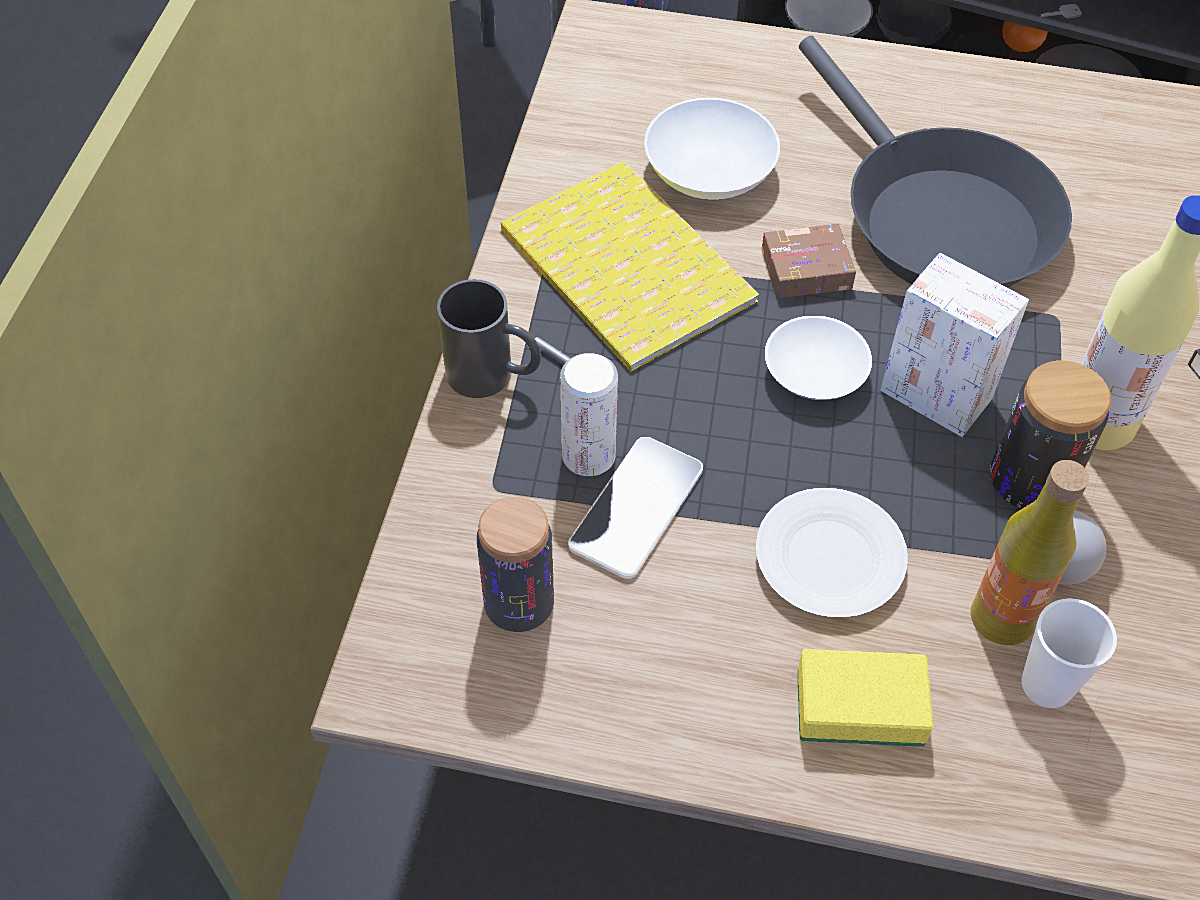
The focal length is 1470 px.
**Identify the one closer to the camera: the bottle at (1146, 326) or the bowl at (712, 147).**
The bottle

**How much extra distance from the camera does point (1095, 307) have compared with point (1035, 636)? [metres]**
0.33 m

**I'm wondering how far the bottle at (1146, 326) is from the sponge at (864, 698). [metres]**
0.42 m

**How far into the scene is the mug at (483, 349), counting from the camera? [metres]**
1.44 m

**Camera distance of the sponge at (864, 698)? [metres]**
1.27 m

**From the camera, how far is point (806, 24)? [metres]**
2.50 m

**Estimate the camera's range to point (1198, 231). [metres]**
1.25 m

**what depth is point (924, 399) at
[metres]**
1.48 m

